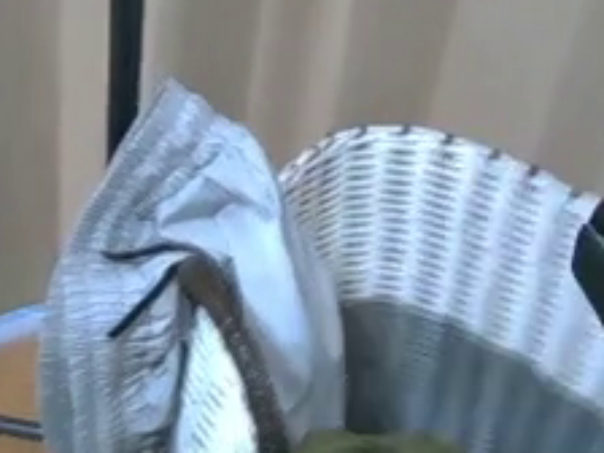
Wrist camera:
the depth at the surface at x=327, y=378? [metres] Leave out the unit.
0.470

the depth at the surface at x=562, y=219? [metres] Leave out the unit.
0.605

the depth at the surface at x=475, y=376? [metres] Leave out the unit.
0.711

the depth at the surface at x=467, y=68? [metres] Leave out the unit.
0.841

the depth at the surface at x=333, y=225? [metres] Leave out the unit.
0.715

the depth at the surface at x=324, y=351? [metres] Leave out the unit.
0.470

